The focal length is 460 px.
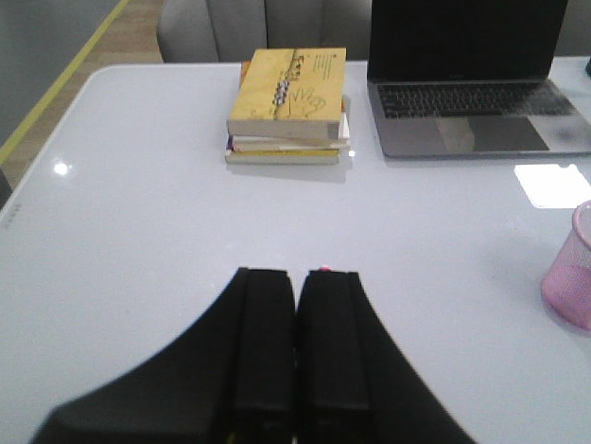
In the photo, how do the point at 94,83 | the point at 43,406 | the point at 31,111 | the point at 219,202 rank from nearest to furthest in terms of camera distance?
the point at 43,406
the point at 219,202
the point at 94,83
the point at 31,111

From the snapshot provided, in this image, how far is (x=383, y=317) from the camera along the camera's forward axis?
17.76 inches

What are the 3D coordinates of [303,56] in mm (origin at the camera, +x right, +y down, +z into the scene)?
(12, -255, 705)

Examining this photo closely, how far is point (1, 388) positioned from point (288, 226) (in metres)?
0.31

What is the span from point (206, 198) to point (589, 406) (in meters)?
0.44

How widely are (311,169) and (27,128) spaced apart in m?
1.92

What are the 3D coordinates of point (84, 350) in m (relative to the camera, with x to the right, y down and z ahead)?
(-0.191, 0.116, 0.431)

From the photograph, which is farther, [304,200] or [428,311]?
[304,200]

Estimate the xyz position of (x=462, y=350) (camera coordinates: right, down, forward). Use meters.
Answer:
(0.151, 0.116, 0.426)

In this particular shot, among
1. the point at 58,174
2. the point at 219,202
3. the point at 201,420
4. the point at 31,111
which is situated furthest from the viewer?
the point at 31,111

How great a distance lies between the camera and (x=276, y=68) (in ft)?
2.23

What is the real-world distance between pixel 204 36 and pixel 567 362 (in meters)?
0.91

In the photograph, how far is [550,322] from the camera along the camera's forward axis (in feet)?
1.46

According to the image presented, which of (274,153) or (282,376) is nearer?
(282,376)

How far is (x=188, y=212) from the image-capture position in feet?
1.82

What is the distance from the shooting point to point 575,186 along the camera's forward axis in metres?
0.58

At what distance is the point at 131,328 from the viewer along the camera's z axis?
44.7cm

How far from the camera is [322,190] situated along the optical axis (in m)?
0.58

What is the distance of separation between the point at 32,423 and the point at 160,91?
1.747ft

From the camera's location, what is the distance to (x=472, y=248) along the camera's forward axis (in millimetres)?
511

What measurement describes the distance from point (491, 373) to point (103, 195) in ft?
1.54

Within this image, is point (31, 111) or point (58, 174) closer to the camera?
point (58, 174)

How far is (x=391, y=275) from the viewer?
48.5 cm
